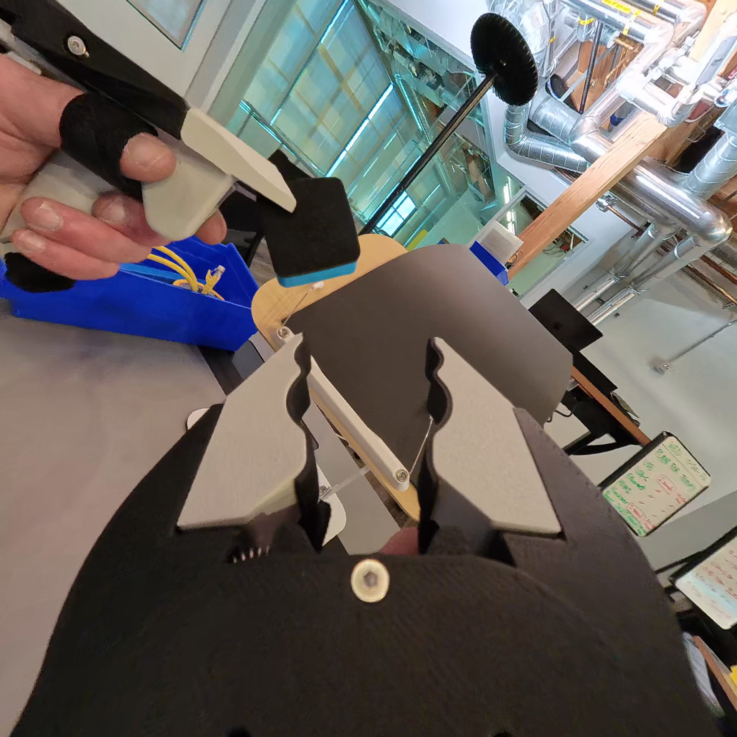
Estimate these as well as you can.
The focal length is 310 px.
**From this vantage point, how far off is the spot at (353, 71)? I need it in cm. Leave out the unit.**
471.0

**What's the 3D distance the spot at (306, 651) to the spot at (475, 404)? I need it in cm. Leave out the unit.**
7.0

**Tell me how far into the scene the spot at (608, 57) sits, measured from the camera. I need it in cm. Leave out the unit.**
271.1

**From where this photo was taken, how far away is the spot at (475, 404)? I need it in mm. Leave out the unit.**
92

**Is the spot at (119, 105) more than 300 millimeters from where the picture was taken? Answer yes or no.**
No

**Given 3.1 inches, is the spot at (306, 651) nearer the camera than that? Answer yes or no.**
Yes

